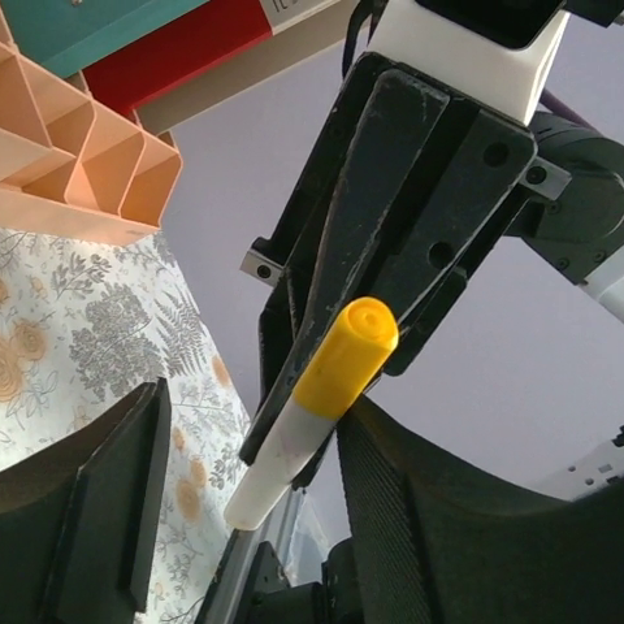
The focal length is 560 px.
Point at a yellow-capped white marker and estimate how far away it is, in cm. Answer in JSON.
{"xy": [358, 345], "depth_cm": 10.7}
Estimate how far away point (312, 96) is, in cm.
69.5
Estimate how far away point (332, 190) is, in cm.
19.3
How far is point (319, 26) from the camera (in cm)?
48.9
